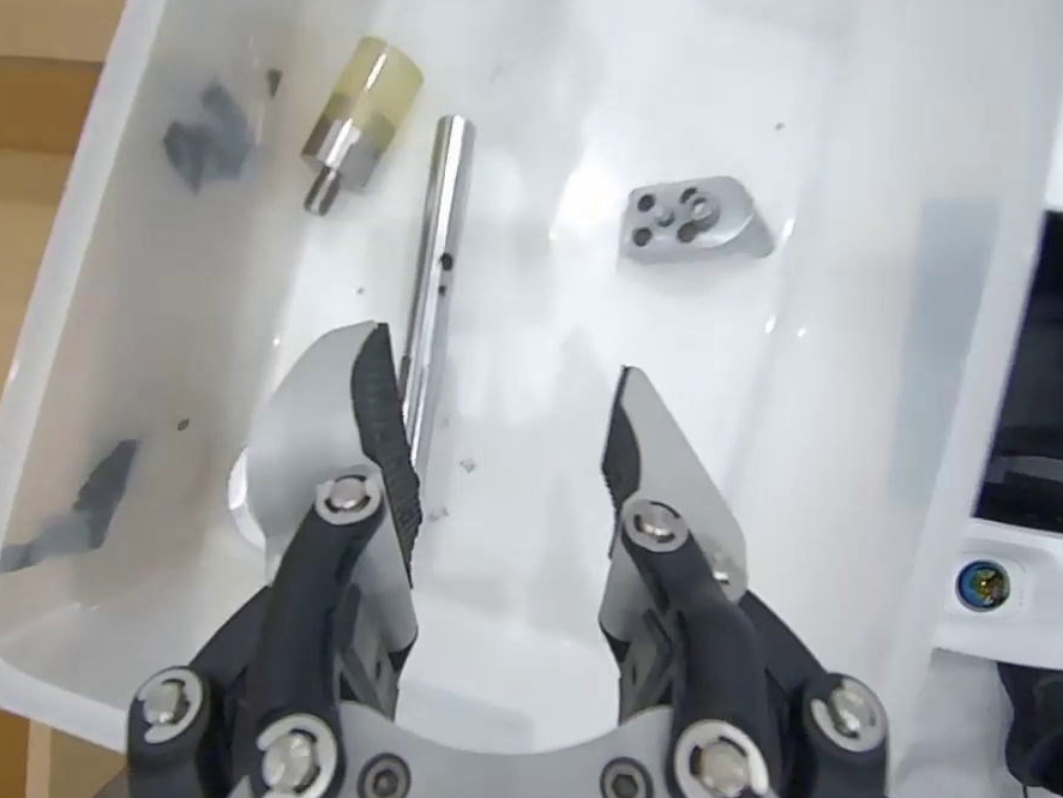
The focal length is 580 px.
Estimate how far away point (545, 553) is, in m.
0.20
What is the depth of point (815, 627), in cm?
14.0
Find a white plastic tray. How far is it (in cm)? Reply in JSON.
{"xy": [636, 4], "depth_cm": 20.5}
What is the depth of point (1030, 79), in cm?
11.7
